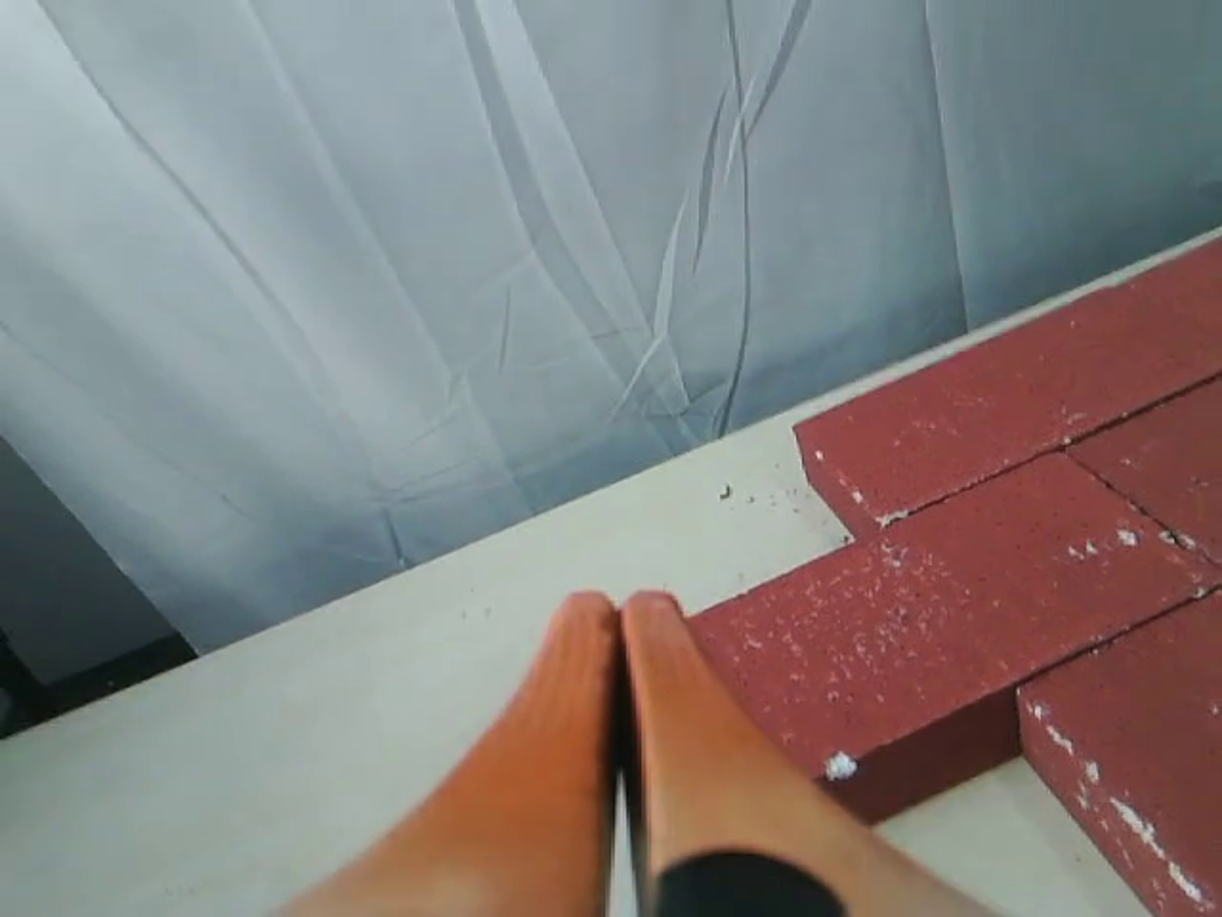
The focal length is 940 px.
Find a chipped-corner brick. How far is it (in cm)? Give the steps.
Pixel: (898, 650)
Opposite edges: (915, 514), (1016, 730)
Span in pixels = sqrt((1016 - 915)**2 + (730 - 514)**2) = 238 px
True span ~ 12.5 cm
Depth = focal length * true span / span in pixels = 940 * 12.5 / 238 = 49.4 cm
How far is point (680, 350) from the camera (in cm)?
76.2
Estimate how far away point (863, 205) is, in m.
0.731
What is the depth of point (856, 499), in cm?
55.4
